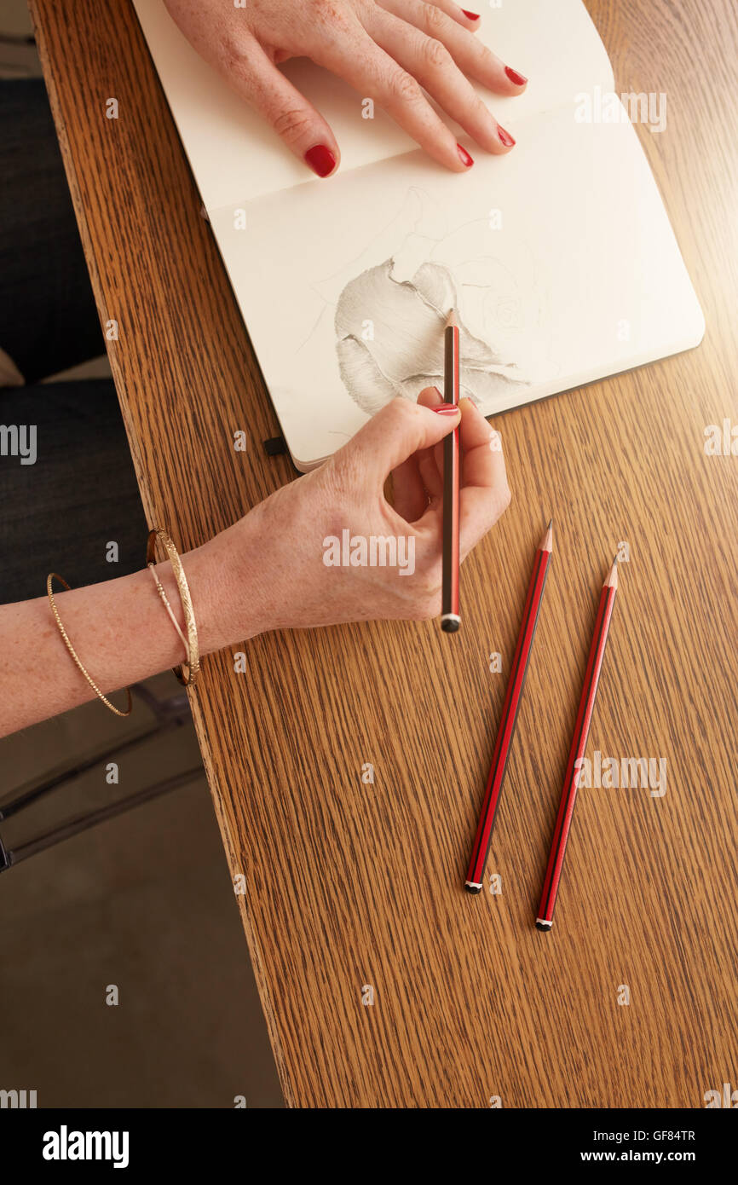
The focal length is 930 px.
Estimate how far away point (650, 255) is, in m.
0.452
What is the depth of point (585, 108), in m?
0.465
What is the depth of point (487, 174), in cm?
45.8
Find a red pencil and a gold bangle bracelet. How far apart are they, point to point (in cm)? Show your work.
Red pencil: at (579, 755), depth ≈ 41.9 cm
Gold bangle bracelet: at (186, 601), depth ≈ 40.3 cm
Gap in the image plane ≈ 18.6 cm
Depth gap = 41.9 − 40.3 = 1.6 cm
Total distance = √(gap in the image plane² + depth gap²) = √(18.6² + 1.6²) = 18.7 cm
